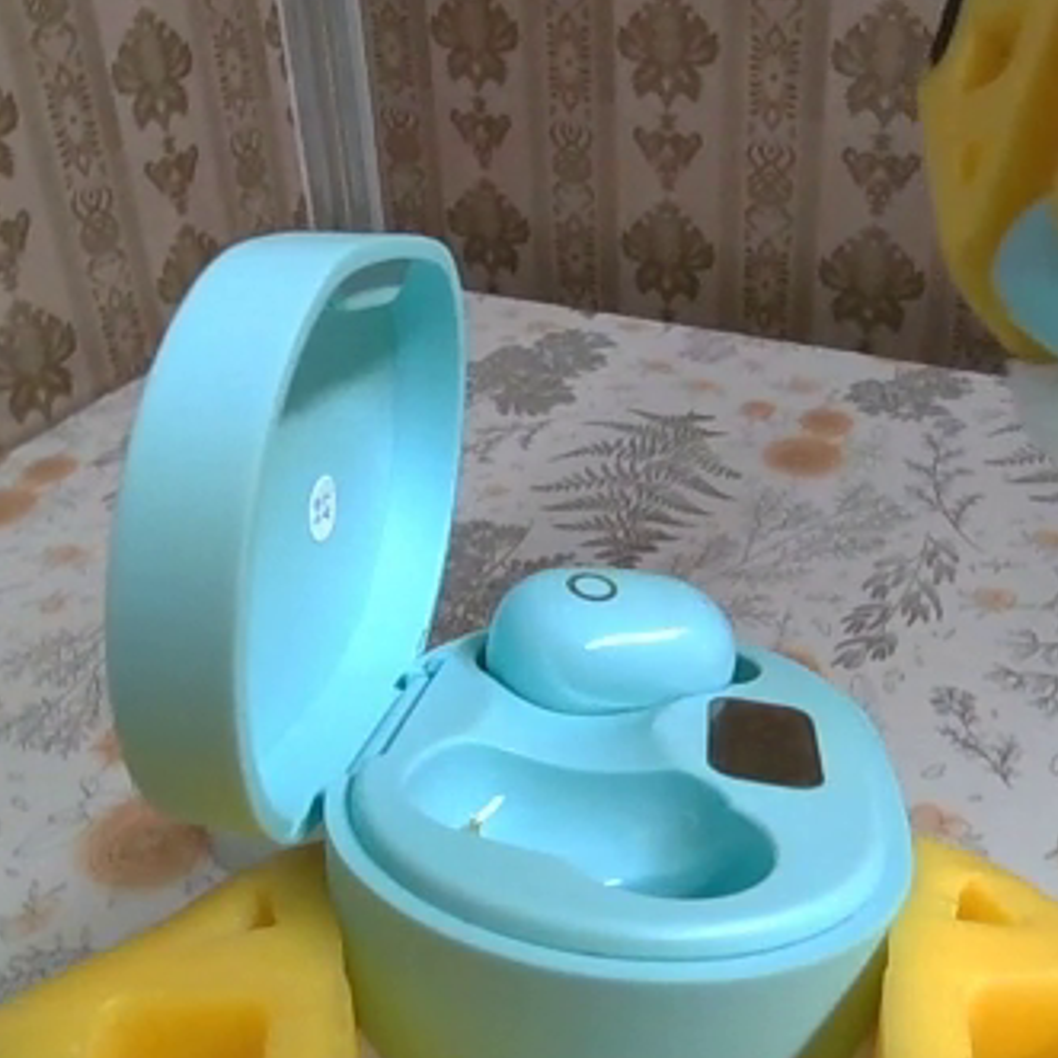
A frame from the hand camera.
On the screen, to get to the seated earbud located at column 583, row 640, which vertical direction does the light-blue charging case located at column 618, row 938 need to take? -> Up
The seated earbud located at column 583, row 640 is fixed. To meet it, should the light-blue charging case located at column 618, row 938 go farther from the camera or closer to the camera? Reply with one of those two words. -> Farther
